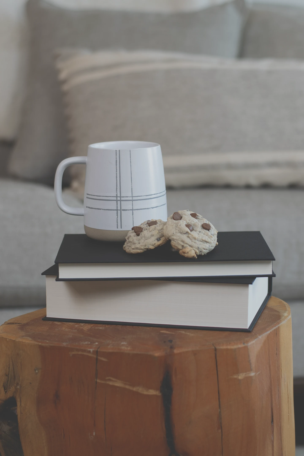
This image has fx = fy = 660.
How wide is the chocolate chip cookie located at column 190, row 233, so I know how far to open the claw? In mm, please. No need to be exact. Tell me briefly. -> Close to 56 mm.
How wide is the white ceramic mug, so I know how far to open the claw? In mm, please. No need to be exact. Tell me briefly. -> Close to 118 mm.
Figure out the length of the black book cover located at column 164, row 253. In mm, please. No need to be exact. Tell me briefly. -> Around 227 mm, longest side.
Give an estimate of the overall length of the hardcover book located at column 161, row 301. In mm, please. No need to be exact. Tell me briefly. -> Roughly 229 mm.
